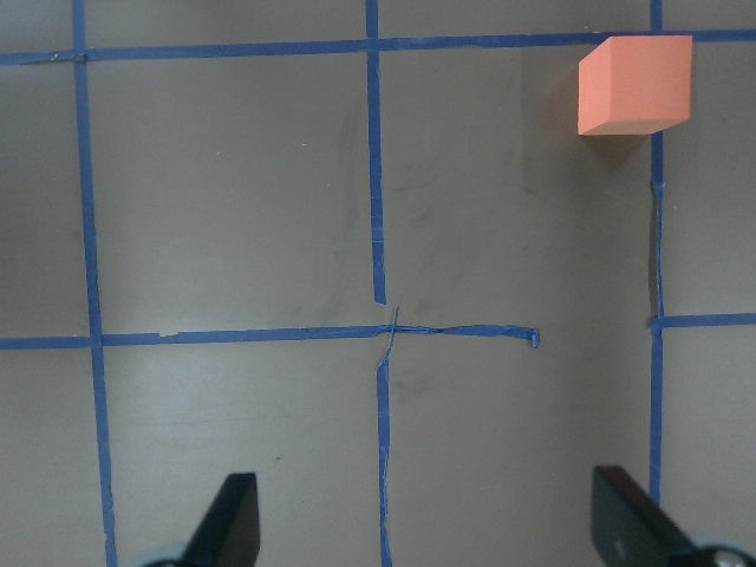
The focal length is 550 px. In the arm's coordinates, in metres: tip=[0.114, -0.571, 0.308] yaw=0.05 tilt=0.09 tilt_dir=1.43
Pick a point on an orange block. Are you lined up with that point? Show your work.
Orange block: at (633, 76)
Spot straight below the gripper: (391, 348)
Offset right in the image ≈ 0.179 m
Offset up in the image ≈ 0.204 m
Image right, in the arm's axes = (cos(yaw), sin(yaw)) = (cos(0.05), sin(0.05)) = (0.999, 0.050)
Image up, in the arm's axes = (-sin(yaw), cos(yaw)) = (-0.050, 0.999)
Move = offset right × image right + offset up × image up = 0.179 × (0.999, 0.050) + 0.204 × (-0.050, 0.999) = (0.169, 0.213) m
Goal = tip + move = (0.114, -0.571) + (0.169, 0.213) = (0.283, -0.358) m
Length of the move = √(0.169² + 0.213²) = 0.272 m
Lined up (within 0.02 m)? 0.272 ≥ 0.02, so no
